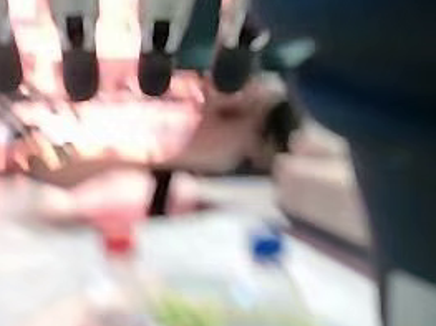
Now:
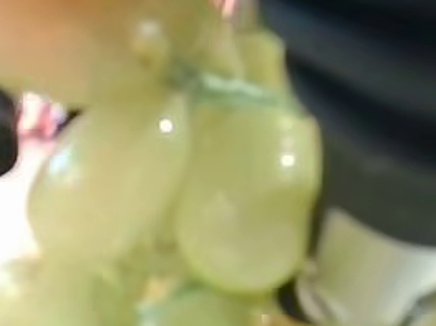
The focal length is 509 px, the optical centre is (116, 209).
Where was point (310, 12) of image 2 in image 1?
on the gripper
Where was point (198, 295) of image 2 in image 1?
out of view
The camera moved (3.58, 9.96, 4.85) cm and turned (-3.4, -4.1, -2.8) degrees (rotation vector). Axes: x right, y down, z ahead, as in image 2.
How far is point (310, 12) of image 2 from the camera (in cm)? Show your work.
In image 1: it moves with the camera, so can't triangulate
Depth by eye ≈ 5.1 cm
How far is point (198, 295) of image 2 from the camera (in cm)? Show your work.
In image 1: out of view, so can't triangulate
Depth by eye ≈ 10.2 cm
